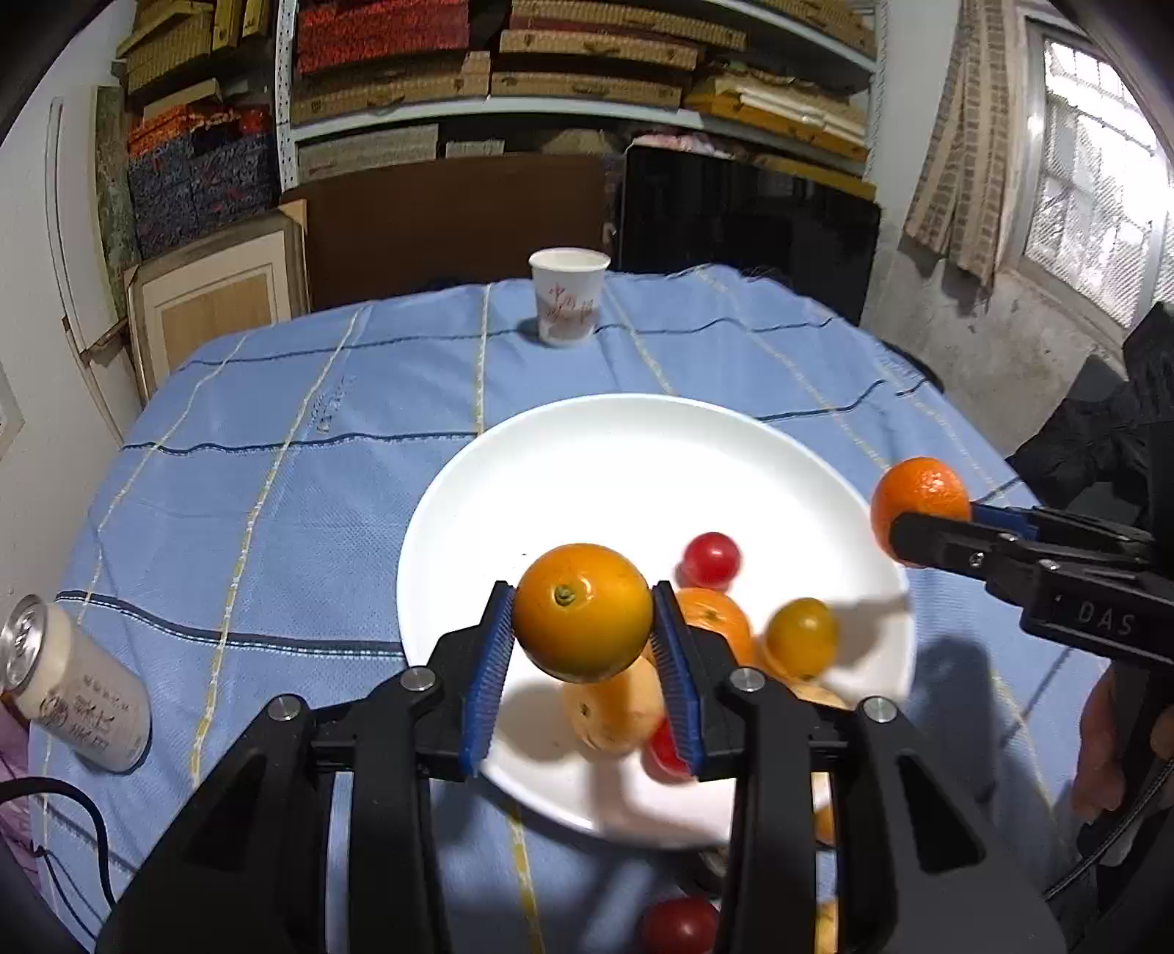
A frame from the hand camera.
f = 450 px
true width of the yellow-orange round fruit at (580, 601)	3.3 centimeters
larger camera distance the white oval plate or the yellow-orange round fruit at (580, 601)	The white oval plate
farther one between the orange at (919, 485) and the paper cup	The paper cup
